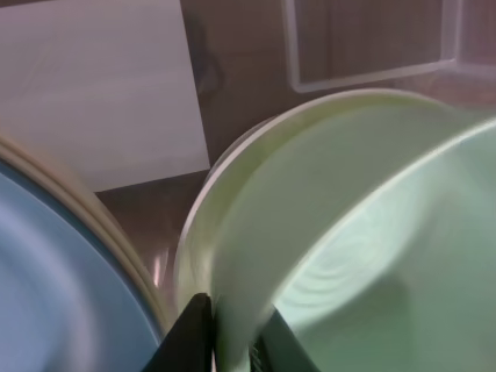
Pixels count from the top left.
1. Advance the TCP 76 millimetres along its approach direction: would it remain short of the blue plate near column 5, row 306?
no
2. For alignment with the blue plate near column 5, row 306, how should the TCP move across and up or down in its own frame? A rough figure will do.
0.08 metres left and 0.03 metres down
